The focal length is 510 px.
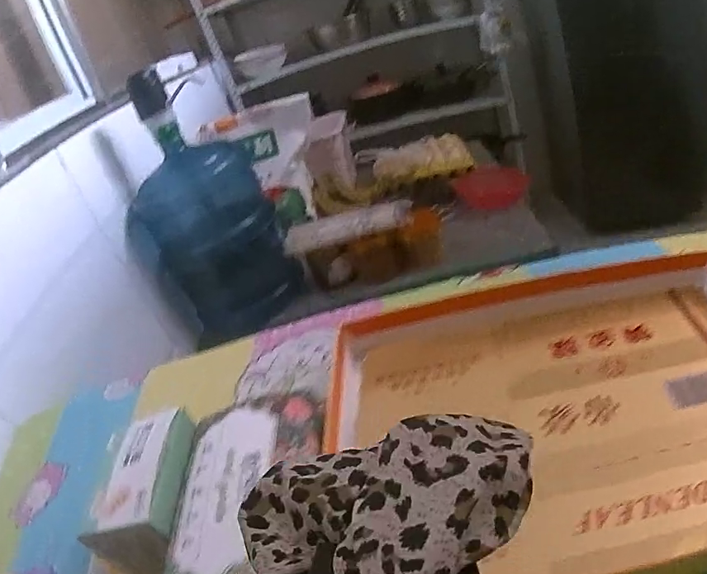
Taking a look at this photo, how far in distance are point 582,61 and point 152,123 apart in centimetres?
142.6

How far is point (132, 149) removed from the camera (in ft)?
3.534

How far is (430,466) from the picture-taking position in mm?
115

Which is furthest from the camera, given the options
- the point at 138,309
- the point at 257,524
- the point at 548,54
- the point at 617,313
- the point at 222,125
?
the point at 548,54

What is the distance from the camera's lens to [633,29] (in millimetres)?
1480

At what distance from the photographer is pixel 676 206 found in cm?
183.5

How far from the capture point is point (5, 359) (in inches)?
22.55

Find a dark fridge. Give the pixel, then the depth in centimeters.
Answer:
(609, 45), 152.4 centimeters

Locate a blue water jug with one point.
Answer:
(213, 234)

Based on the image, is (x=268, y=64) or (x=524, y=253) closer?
(x=524, y=253)

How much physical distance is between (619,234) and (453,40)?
1.075 m

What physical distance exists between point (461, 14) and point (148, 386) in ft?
6.570

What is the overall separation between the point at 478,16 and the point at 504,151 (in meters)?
0.592

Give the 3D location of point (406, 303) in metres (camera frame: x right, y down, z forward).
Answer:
(0.046, 0.014, 0.443)

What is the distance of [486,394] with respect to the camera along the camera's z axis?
0.315 m

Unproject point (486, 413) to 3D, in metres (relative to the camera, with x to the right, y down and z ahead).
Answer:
(0.083, 0.077, 0.300)

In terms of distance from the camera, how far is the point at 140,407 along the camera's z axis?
45.2cm

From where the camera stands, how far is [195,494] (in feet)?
0.830

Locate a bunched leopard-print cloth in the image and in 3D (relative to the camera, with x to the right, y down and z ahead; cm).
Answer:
(403,499), at (1.1, 4.9, 11.0)

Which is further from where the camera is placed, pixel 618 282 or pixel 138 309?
pixel 138 309

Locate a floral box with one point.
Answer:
(205,499)
